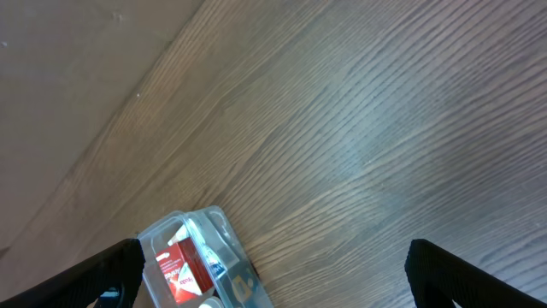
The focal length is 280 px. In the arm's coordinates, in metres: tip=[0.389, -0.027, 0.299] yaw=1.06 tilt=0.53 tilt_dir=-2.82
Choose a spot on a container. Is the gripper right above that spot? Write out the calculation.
Container: pixel (202, 225)
Where the gripper would land: (363, 162)
Gap right in the picture ~ -0.245 m
Gap up in the picture ~ -0.112 m
Picture right, in the arm's axes = (cos(yaw), sin(yaw)) = (cos(1.06), sin(1.06)) = (0.489, 0.872)
Picture up, in the arm's axes = (-sin(yaw), cos(yaw)) = (-0.872, 0.489)
Move = gap right * picture right + gap up * picture up = -0.245 * (0.489, 0.872) + (-0.112) * (-0.872, 0.489) = (-0.022, -0.268) m
Target = tip + move = (0.389, -0.027) + (-0.022, -0.268) = (0.367, -0.295) m
Distance to move = sqrt((-0.022)**2 + (-0.268)**2) = 0.269 m
Lined up (within 0.02 m)? 0.269 >= 0.02, so no
